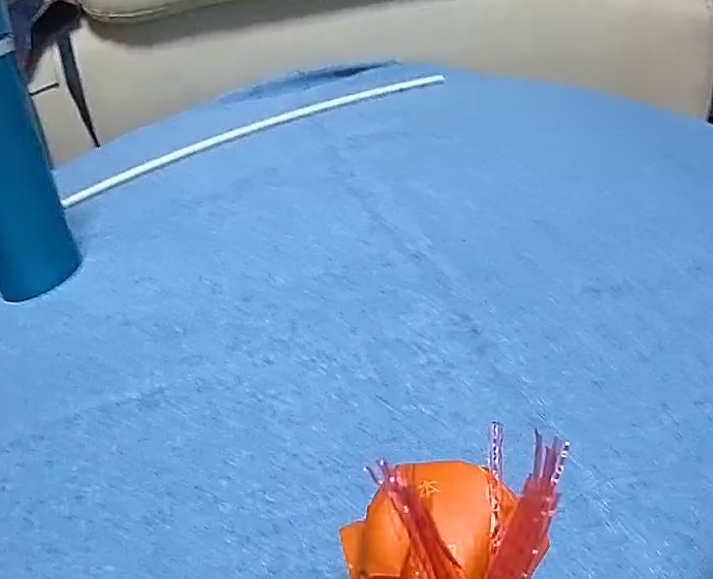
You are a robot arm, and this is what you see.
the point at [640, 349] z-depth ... 28.3 centimetres
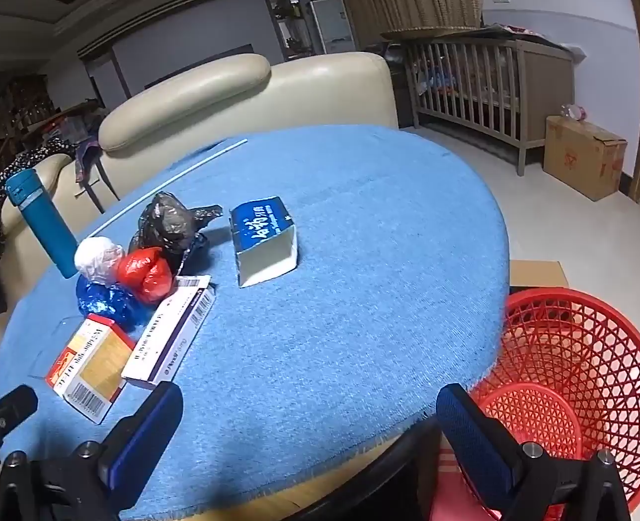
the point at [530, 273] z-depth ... 41.9 centimetres
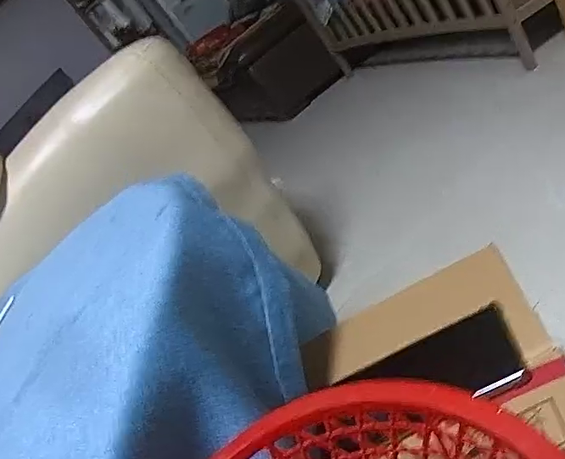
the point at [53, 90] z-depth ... 433.1 centimetres
